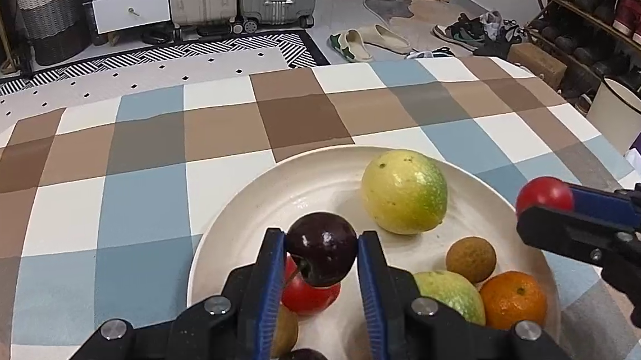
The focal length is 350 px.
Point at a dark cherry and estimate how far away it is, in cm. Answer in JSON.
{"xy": [323, 244], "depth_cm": 11.6}
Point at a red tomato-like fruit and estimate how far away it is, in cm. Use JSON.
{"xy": [303, 299], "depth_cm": 15.1}
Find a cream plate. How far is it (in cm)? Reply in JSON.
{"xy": [323, 178], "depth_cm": 22.6}
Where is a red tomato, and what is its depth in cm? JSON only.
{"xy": [544, 190], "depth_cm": 13.4}
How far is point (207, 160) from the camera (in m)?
0.251
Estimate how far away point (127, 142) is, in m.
0.258
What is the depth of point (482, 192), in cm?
21.1
